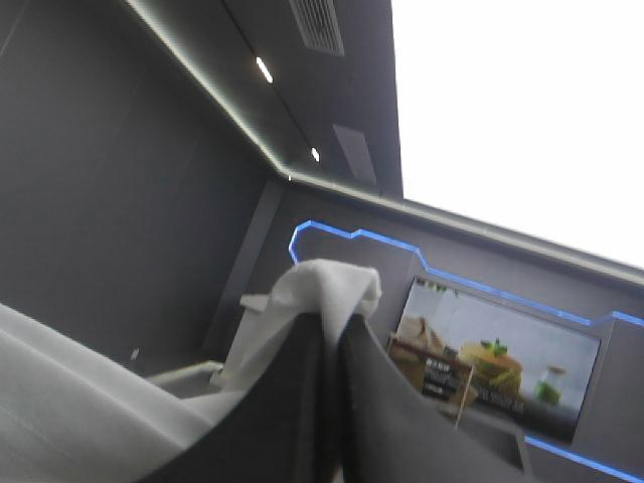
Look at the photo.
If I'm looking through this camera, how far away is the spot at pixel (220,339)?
6807 mm

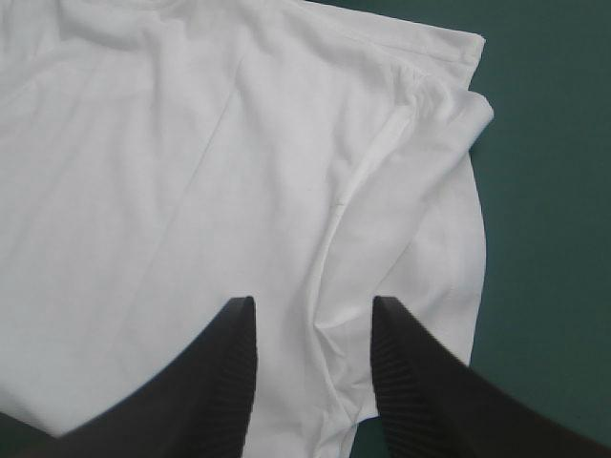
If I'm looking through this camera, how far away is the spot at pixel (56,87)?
367 mm

